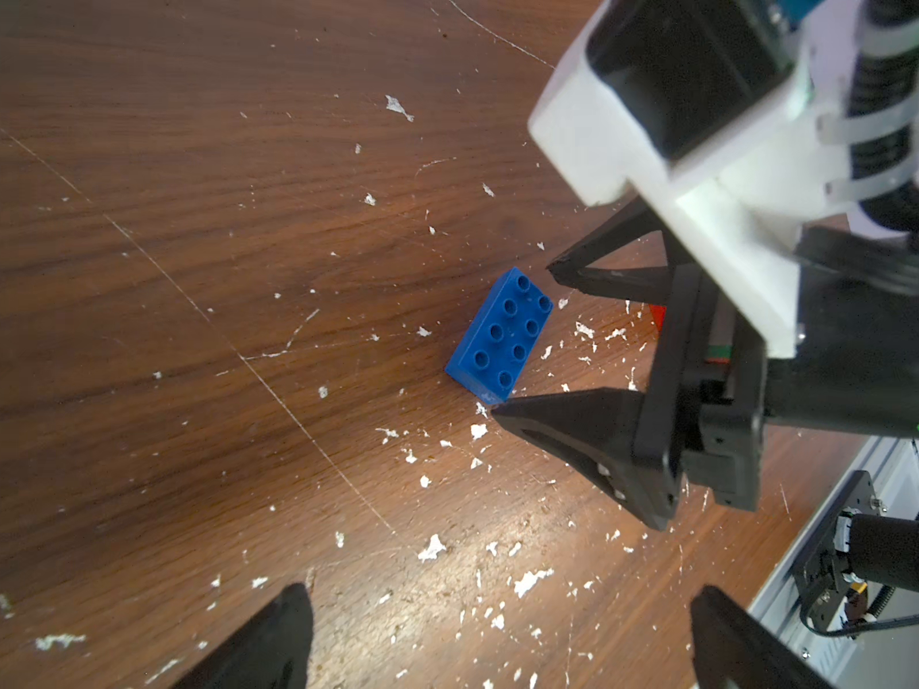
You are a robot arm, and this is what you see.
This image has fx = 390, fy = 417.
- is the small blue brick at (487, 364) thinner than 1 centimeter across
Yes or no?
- No
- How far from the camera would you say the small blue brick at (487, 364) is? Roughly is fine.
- Roughly 19 centimeters from the viewpoint.
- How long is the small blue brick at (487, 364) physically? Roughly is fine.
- Around 6 centimeters, longest side.
